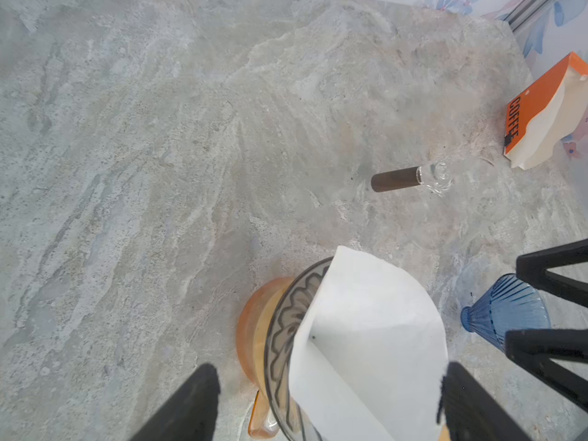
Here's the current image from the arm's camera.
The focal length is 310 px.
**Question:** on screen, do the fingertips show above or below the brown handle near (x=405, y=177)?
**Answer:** below

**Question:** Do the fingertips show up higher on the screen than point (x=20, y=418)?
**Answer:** yes

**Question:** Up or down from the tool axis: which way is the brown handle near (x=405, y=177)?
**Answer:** down

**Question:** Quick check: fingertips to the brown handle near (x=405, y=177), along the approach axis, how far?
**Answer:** 27.1 cm

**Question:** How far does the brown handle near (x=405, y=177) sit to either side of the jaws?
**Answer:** 8.9 cm right

